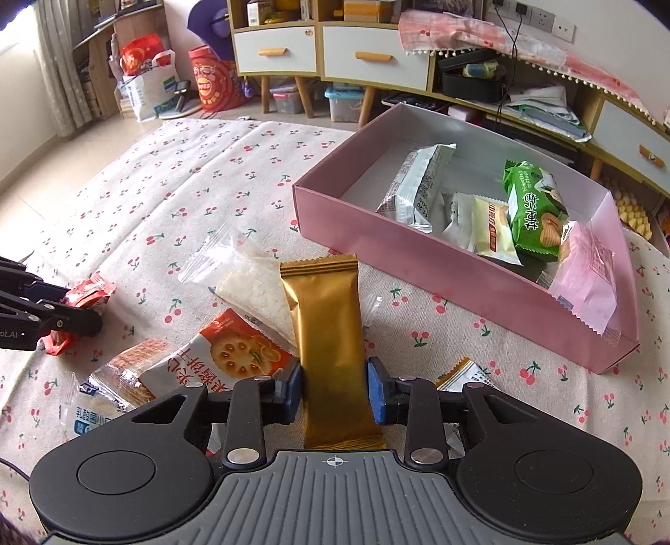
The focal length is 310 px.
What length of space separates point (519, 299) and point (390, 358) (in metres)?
0.083

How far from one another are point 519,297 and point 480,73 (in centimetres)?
85.6

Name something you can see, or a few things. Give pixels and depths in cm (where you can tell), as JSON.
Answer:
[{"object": "pink packet", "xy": [586, 273], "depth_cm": 12.3}, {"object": "orange cracker bag", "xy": [234, 356], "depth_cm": 15.2}, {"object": "gold bar", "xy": [328, 336], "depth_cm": 13.6}, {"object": "clear rice-cake pack", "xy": [255, 289]}, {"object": "pink box", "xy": [439, 273], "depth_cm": 18.2}, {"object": "cream packet", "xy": [494, 229], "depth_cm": 21.5}]

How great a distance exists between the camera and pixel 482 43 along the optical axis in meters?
0.611

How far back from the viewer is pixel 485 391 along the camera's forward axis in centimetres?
8.0

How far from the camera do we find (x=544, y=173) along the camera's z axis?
0.709 ft

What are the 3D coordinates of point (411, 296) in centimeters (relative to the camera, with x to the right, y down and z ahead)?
(4.8, 0.5, 19.9)

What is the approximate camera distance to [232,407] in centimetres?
7.4

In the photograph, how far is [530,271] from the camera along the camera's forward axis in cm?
20.4

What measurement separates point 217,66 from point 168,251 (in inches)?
52.40

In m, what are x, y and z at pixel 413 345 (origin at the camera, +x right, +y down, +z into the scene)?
(0.046, 0.033, 0.179)

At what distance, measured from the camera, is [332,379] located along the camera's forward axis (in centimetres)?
13.0

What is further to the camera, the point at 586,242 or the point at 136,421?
the point at 586,242

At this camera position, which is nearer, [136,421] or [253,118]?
[136,421]

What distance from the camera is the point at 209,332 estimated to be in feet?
0.506

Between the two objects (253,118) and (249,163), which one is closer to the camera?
(249,163)

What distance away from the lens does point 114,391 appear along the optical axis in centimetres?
12.5

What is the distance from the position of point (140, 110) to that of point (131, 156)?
58.68 inches
